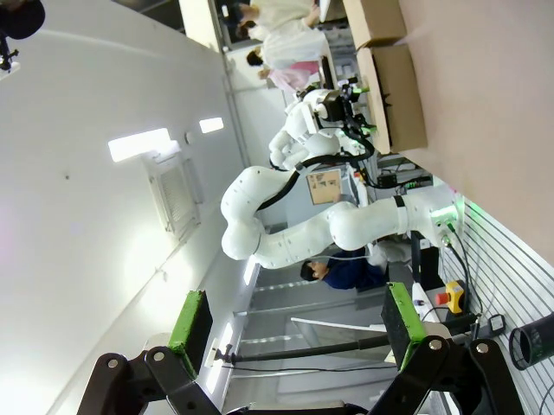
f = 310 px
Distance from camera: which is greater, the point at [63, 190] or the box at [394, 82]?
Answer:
point at [63, 190]
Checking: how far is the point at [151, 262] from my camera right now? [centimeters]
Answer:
247.7
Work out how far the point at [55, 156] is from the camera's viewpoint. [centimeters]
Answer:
158.5
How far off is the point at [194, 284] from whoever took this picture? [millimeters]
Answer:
3172
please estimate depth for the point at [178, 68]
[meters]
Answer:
3.646
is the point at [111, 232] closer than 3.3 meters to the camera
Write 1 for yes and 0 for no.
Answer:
1
